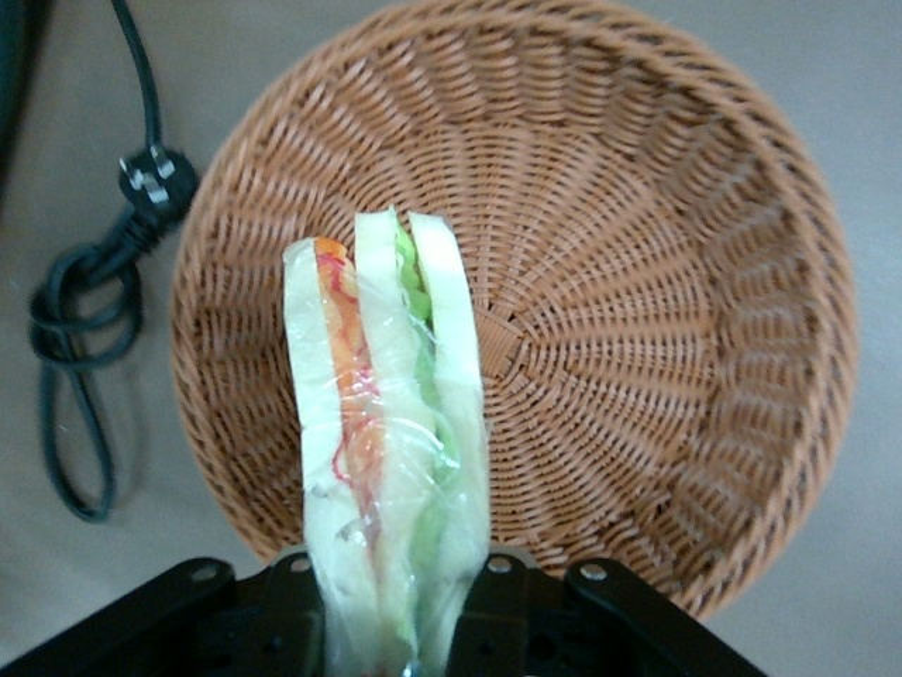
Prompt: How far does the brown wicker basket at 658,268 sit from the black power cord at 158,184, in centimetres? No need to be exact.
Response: Measured in 3D, the distance from the black power cord at 158,184 to the brown wicker basket at 658,268 is 25cm.

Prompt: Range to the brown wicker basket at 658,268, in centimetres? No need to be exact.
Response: The depth of the brown wicker basket at 658,268 is 25cm.

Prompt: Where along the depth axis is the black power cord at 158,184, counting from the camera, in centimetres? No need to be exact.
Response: From the viewpoint of this photo, the black power cord at 158,184 is 28cm away.

